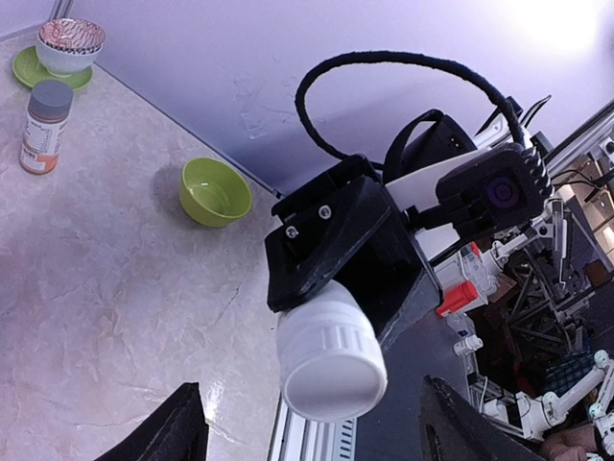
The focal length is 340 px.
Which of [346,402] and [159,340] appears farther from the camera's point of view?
[159,340]

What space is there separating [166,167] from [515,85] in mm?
638

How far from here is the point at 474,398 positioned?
0.669 m

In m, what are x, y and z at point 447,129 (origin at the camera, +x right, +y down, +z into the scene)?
(0.099, -0.073, 0.221)

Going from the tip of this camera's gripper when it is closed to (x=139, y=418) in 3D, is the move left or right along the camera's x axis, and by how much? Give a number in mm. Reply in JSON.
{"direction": "left", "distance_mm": 162}

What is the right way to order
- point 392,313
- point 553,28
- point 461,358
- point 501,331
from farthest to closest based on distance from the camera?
point 501,331, point 461,358, point 553,28, point 392,313

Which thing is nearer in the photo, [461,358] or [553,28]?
[553,28]

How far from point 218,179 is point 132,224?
0.158 metres

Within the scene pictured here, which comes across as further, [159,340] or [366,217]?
[159,340]

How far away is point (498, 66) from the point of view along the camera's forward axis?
0.506 metres

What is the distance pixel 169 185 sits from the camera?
0.470 metres

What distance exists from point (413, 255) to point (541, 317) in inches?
151.58

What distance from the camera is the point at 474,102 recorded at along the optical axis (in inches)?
21.86

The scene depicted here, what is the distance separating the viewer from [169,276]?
0.385 metres

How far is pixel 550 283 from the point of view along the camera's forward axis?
10.332 ft

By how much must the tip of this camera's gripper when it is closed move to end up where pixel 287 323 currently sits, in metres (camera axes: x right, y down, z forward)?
(-0.008, -0.022, 0.009)

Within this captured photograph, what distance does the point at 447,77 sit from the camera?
539mm

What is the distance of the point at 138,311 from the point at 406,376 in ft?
1.529

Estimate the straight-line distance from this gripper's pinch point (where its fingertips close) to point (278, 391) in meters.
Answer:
0.330

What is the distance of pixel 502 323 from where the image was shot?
107.65 inches

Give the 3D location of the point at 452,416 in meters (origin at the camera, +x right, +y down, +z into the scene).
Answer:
(0.035, 0.045, 0.069)

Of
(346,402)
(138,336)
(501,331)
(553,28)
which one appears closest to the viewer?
(346,402)

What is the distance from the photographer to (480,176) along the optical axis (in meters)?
0.136

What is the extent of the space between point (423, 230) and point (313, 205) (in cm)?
6.6

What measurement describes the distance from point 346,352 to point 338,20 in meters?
0.579

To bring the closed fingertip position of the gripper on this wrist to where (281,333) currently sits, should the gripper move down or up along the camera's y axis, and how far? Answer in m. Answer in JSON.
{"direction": "up", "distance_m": 0.018}

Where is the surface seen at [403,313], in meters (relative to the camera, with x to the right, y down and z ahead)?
(0.040, 0.035, 0.136)
